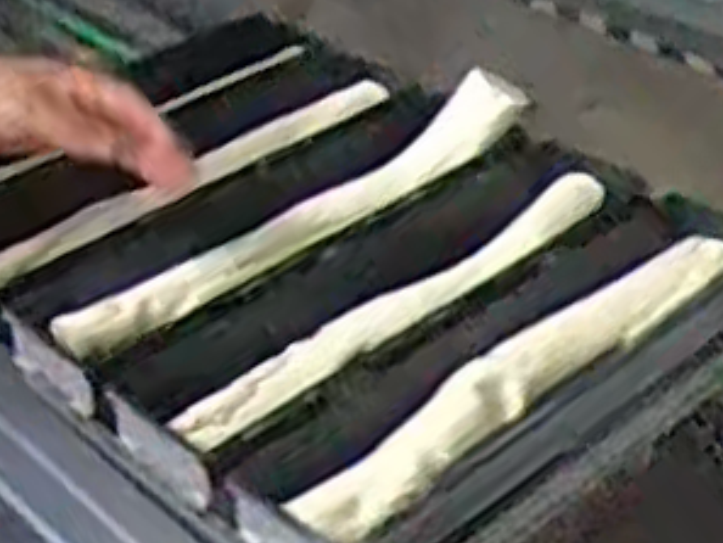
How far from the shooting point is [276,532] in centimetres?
74.9

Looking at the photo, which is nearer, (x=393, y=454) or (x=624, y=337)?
(x=393, y=454)

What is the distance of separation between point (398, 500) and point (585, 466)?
11.9cm

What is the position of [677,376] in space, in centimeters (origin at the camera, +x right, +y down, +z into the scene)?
(19.2, 6.4, 86.4)

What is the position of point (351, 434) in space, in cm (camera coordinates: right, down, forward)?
(-0.5, 9.5, 84.1)

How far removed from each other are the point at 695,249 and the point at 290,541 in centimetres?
36.9

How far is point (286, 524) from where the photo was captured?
746mm

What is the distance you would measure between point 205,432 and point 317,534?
12.3cm

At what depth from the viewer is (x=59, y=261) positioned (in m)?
1.00

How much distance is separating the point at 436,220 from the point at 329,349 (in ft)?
0.58

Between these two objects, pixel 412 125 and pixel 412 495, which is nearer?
pixel 412 495

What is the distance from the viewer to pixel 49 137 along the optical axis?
100.4cm

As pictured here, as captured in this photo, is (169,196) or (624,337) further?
(169,196)

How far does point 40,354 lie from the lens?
929 mm

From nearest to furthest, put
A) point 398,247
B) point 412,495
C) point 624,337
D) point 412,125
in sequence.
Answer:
point 412,495
point 624,337
point 398,247
point 412,125

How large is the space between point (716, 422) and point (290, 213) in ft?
1.08

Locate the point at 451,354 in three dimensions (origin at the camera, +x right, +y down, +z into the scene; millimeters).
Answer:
(56, 51, 887)

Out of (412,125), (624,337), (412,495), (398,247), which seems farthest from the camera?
(412,125)

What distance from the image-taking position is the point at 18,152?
1.04m

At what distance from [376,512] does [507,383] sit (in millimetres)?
115

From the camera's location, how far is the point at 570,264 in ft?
3.06

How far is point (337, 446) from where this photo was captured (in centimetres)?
83.5

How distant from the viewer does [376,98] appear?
3.865 feet
